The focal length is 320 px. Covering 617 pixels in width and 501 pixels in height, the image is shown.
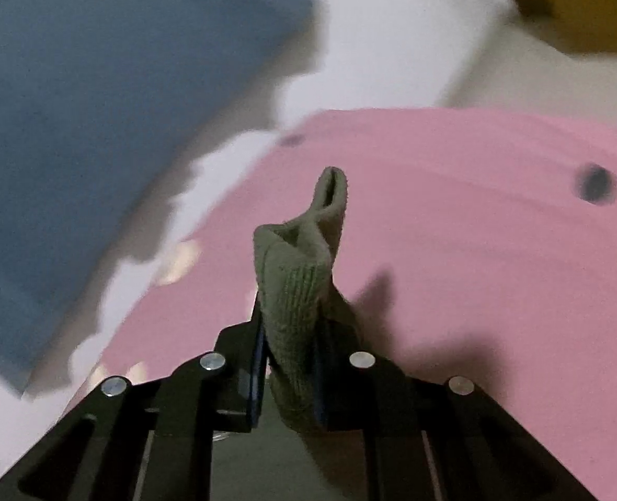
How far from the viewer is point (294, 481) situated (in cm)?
20.6

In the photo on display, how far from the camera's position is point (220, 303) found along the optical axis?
44.8 cm

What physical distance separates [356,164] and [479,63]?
52.49 inches

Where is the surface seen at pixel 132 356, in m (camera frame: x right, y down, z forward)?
(-0.340, 0.218, 0.541)

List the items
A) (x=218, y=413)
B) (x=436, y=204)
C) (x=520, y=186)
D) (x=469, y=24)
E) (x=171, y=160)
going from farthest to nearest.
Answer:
1. (x=469, y=24)
2. (x=171, y=160)
3. (x=436, y=204)
4. (x=520, y=186)
5. (x=218, y=413)

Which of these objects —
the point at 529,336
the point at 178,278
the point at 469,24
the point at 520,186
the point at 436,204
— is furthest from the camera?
the point at 469,24

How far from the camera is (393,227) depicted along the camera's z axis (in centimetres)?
30.4

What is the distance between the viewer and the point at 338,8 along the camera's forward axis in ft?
2.65

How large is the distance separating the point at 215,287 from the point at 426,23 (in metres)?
1.23

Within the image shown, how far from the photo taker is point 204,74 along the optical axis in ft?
2.11

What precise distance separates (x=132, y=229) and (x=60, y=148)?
0.30 m

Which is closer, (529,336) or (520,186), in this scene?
(529,336)

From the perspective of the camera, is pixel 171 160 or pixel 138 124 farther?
pixel 171 160

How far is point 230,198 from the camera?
0.63m

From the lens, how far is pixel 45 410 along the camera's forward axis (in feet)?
2.55

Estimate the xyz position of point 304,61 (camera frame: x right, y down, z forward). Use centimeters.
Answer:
(-0.7, -55.4, 82.8)

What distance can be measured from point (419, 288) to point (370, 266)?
0.06 meters

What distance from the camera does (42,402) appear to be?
765 mm

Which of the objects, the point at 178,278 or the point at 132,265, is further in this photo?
the point at 132,265

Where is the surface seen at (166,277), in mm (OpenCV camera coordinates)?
(-287, 59, 607)

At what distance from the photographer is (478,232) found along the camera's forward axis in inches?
9.12

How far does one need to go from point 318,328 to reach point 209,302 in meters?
0.41
